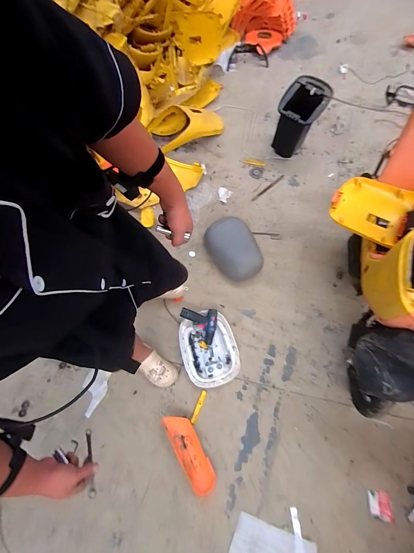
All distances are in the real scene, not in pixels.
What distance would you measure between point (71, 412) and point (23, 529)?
480 mm

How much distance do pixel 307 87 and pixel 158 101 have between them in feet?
3.26

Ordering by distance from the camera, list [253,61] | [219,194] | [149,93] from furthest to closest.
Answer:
1. [253,61]
2. [149,93]
3. [219,194]

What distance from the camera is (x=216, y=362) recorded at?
131.2 centimetres

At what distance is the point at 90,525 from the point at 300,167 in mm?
2169

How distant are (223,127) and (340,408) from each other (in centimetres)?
181.6

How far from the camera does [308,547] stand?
3.428 feet

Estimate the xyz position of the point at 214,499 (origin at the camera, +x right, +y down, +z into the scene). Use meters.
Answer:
(0.031, 0.939, 1.116)

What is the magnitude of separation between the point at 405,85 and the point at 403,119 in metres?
0.36

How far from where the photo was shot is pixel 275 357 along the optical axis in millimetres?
1320

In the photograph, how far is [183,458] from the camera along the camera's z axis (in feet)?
3.83

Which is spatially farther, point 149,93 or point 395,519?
point 149,93

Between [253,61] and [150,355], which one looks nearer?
[150,355]

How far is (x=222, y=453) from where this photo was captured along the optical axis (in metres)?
1.18

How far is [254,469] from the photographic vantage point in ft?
3.78

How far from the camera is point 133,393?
1.30 meters

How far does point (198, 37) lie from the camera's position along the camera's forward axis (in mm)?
1970

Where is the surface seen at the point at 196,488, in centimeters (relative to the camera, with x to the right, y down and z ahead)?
(-4.4, 88.4, 110.4)

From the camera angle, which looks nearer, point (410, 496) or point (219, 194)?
point (410, 496)

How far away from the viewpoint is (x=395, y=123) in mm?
1811

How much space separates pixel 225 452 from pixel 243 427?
0.426 ft

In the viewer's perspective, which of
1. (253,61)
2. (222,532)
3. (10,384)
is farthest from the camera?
(253,61)

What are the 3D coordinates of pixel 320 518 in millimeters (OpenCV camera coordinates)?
(462, 988, 1081)
